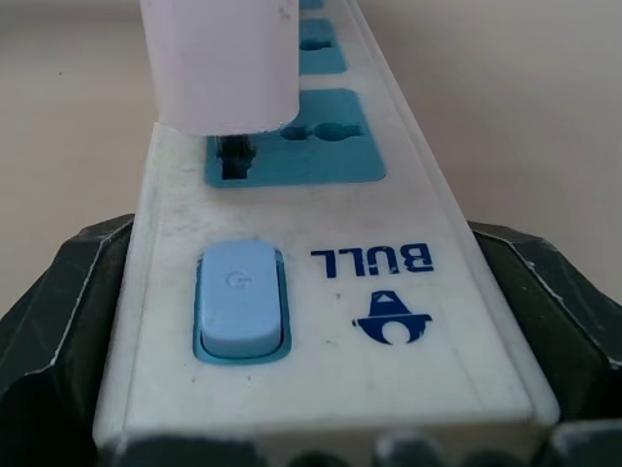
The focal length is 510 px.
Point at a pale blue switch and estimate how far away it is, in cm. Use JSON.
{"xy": [240, 311], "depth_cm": 6.6}
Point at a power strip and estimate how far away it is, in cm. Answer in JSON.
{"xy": [381, 251], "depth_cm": 7.5}
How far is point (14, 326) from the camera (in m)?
0.064
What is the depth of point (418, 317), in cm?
6.7
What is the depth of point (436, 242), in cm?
7.6
